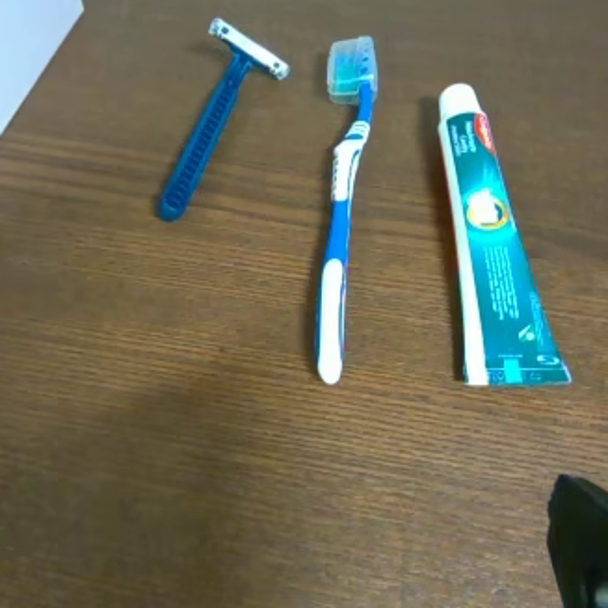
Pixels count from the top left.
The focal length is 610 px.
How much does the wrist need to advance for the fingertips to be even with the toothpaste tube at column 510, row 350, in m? Approximately 0.112 m.
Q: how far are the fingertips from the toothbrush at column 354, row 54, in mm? I estimate 263 mm.
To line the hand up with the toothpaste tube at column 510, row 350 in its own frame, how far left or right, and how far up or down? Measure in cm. Go 9.7 cm right and 3.4 cm down.
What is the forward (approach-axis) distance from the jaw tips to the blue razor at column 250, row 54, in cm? 24.8 cm from the fingertips.
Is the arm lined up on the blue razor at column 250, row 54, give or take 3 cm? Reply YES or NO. NO
